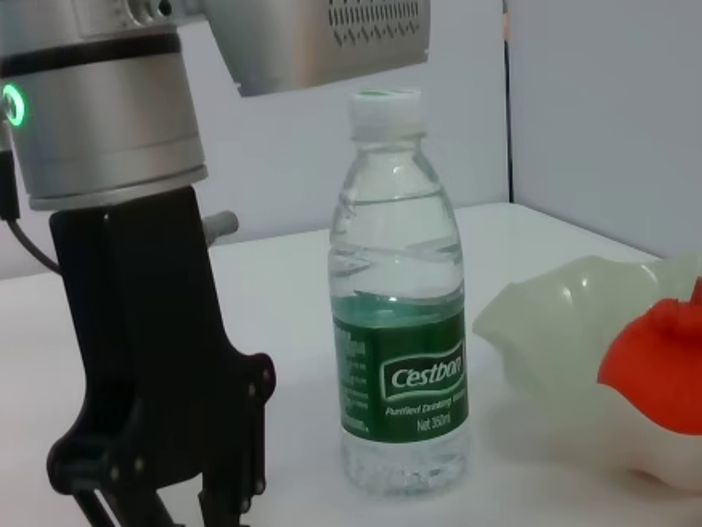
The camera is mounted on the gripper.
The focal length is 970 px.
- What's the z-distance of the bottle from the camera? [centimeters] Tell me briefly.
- From the lens, the bottle is about 41.0 centimeters away.
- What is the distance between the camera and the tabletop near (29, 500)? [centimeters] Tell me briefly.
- The tabletop is at a depth of 44.6 centimeters.
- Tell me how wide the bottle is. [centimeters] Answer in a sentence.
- From the image, the width of the bottle is estimated at 5.8 centimeters.
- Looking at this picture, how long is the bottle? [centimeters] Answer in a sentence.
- The actual length of the bottle is close to 17.5 centimeters.
